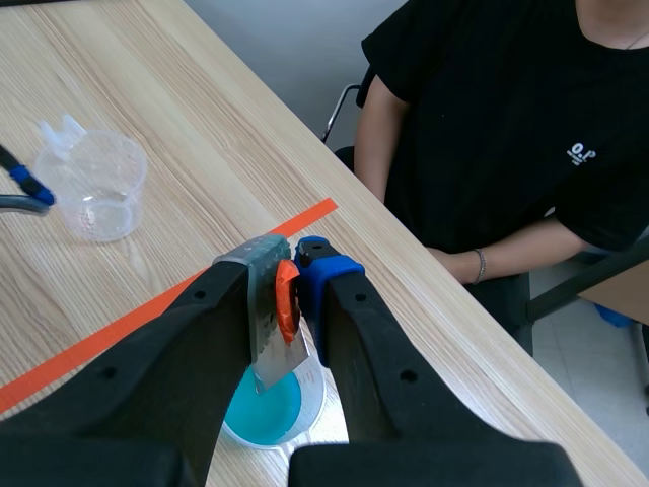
### between the surface at (500, 183) and the surface at (124, 270) which is further from camera
The surface at (500, 183) is the farther one.

### Give the 3D distance separating the surface at (174, 254) and the blue cup at (275, 407). I need it in millimeters.
About 200 millimeters.

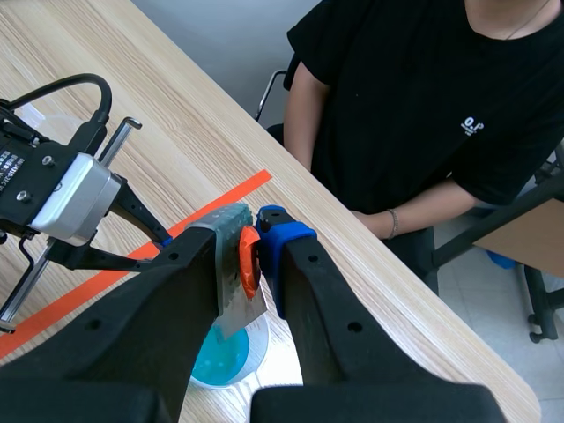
### between the surface at (324, 91) and the cup at (231, 357) which is further from camera
The surface at (324, 91) is the farther one.

### Give the 3D distance separating the surface at (324, 91) and the cup at (231, 357). I need it in millimeters.
About 569 millimeters.

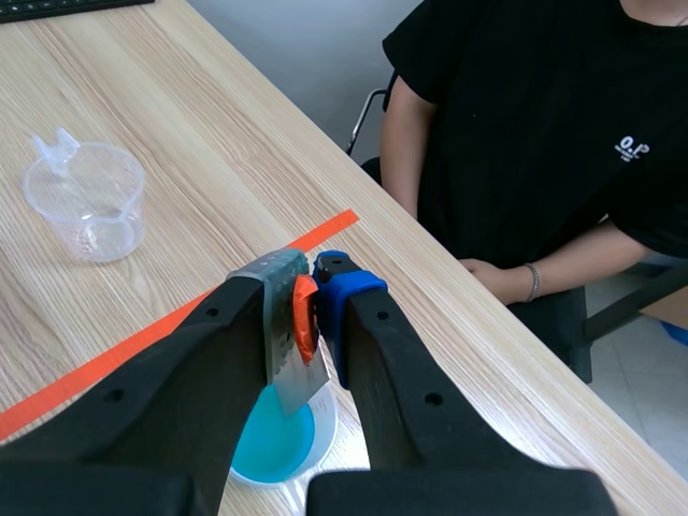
### between the blue cup at (277, 441) and the surface at (472, 374) which is further from camera
The surface at (472, 374) is the farther one.

### Give the 3D distance separating the surface at (596, 84) and the blue cup at (277, 441). I need it in millimeters.
About 558 millimeters.

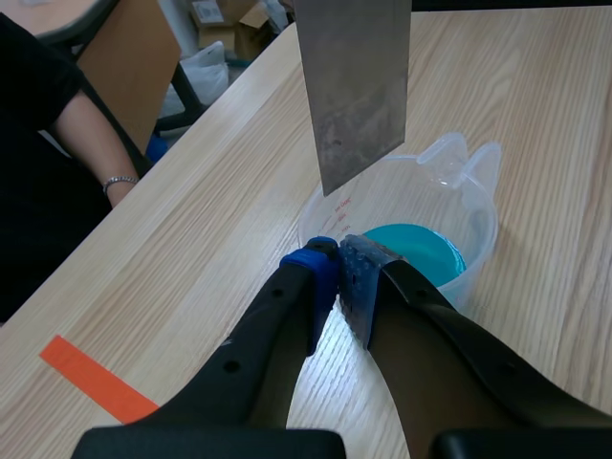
### between the liquid at (416, 251) and the cup at (478, 191) which is further from camera
The liquid is the farther one.

### Give the 3D distance separating the surface at (39, 355) and the cup at (478, 191). I need it in millimeters.
About 341 millimeters.

